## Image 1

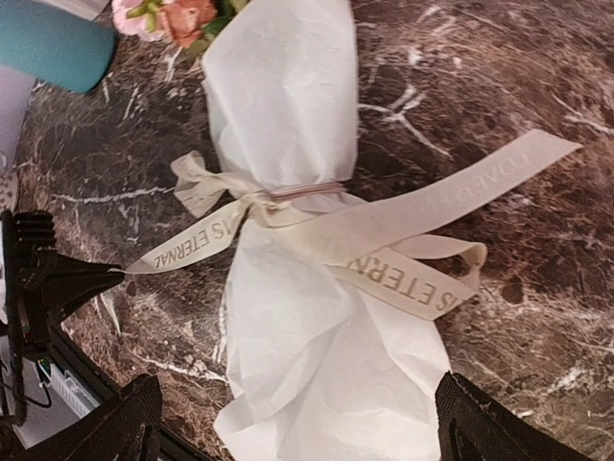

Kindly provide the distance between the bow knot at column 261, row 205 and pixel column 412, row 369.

Roughly 125 mm

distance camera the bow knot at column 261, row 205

Roughly 177 mm

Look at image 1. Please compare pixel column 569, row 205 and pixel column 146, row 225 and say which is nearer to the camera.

Pixel column 569, row 205

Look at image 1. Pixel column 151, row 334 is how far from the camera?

Roughly 291 mm

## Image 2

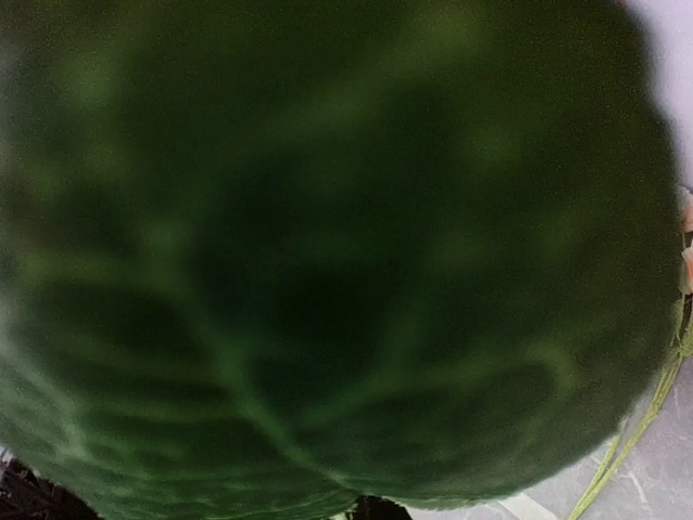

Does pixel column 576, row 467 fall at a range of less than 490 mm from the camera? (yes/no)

Yes

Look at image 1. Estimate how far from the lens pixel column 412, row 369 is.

Roughly 167 mm

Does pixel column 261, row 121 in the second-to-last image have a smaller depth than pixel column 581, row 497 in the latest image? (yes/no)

Yes

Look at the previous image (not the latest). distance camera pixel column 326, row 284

Roughly 166 mm

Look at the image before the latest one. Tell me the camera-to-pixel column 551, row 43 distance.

Roughly 156 mm

